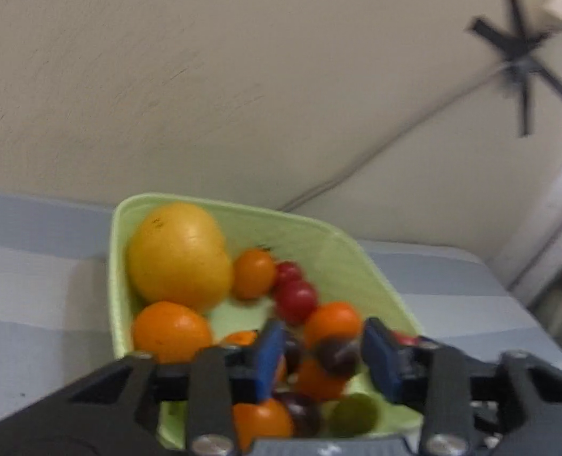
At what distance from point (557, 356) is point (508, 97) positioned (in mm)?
319

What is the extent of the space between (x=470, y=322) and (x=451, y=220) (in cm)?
14.9

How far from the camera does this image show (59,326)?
0.619ft

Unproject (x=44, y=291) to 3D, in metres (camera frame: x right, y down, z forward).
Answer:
(-0.141, 0.036, 0.202)

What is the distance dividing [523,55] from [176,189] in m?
0.357

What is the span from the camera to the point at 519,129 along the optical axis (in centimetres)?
40.2

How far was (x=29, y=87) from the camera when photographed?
0.216m

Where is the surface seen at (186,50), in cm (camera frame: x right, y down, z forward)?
(-6.6, -11.8, 24.3)

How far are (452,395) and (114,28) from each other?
0.852ft

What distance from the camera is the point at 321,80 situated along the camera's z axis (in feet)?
0.958

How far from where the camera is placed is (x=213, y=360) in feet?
0.329

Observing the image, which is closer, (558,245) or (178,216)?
(178,216)

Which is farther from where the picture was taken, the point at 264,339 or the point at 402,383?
the point at 264,339

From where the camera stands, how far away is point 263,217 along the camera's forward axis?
0.903 ft

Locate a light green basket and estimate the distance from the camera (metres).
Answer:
(376, 274), 0.266 metres

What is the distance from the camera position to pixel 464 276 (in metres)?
0.451

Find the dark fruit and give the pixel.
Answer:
[338, 355]

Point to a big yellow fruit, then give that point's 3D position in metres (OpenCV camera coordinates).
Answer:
[178, 255], at (-0.052, 0.014, 0.195)

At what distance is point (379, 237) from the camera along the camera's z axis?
1.454 feet

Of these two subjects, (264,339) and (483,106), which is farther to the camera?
(483,106)
